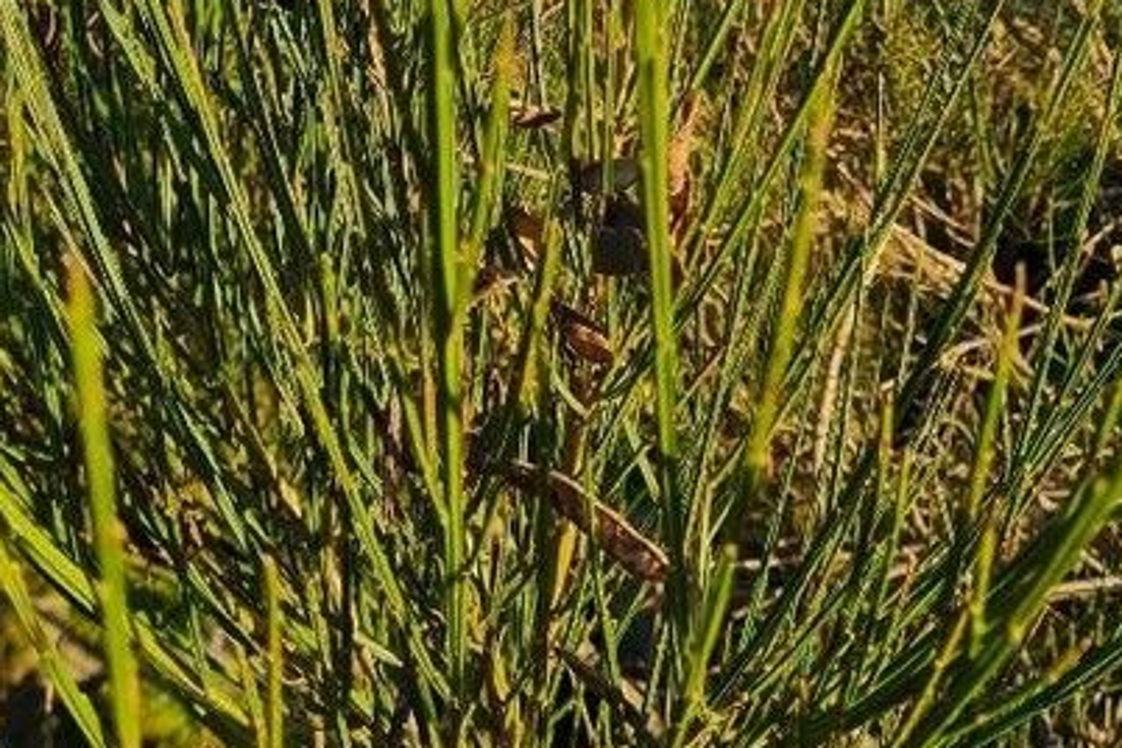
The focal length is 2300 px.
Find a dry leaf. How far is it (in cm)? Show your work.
Location: (595, 523)
Edges: (509, 464), (668, 576)
Span in the image = √((668 − 509)² + (576 − 464)²) = 194 px
Actual span ≈ 5.6 cm
Distance = focal length × actual span ÷ span in the image = 2300 × 5.6 ÷ 194 = 66.4 cm
